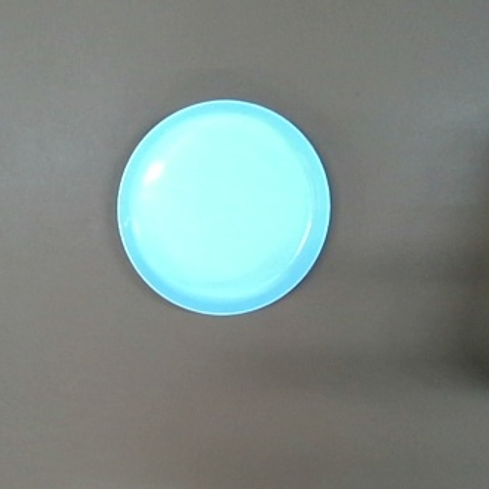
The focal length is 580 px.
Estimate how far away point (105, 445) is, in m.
0.57
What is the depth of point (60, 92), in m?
0.51
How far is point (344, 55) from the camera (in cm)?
48.7
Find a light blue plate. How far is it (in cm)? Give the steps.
Location: (223, 208)
Edge pixels: (223, 101), (223, 314)
Span in pixels = 314 − 101 = 213 px
Real span ≈ 18.5 cm
Distance from the camera = focal length × real span ÷ span in pixels = 580 × 18.5 ÷ 213 = 50.4 cm
